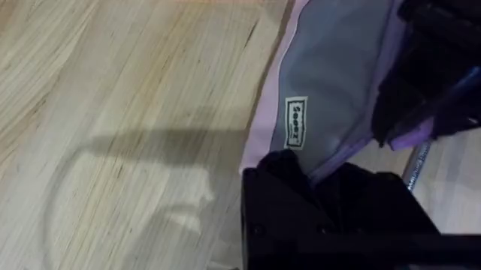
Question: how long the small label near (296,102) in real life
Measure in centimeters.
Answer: About 3.6 centimeters.

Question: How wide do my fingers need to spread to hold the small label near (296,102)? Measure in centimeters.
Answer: About 1.4 centimeters.

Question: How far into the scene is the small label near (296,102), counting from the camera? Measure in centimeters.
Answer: About 18.7 centimeters.

